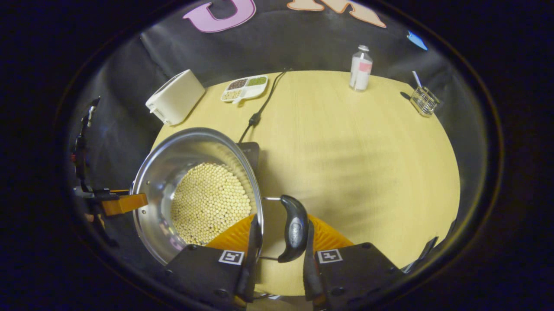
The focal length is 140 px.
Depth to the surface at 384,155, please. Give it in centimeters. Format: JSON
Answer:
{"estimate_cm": 23.8}
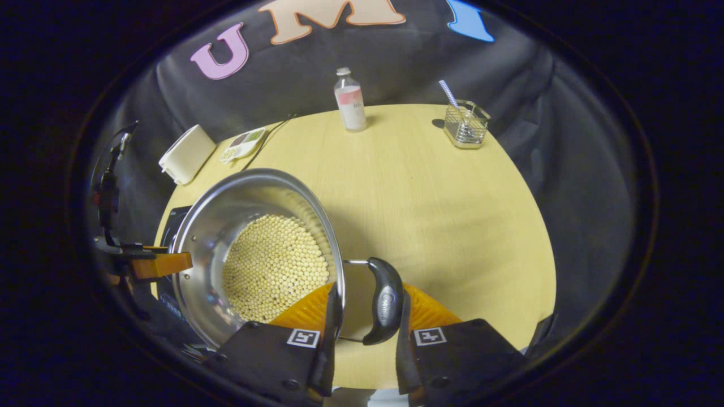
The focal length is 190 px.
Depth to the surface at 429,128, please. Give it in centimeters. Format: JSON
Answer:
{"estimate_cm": 42.2}
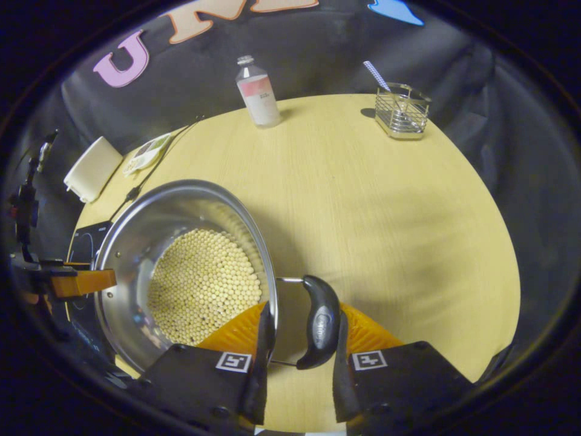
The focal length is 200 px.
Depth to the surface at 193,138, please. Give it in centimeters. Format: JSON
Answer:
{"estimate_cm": 43.5}
